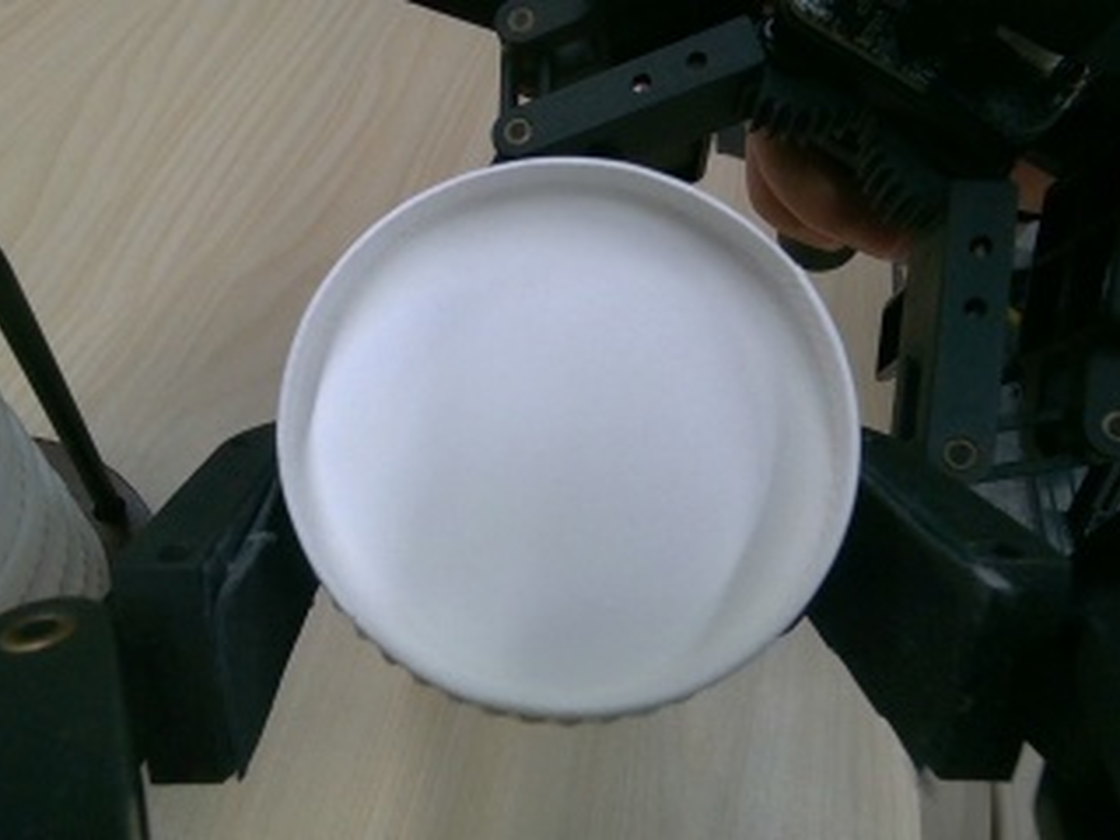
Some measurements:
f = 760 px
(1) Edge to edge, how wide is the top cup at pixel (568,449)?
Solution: 58 millimetres
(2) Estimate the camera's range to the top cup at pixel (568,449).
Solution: 78 millimetres
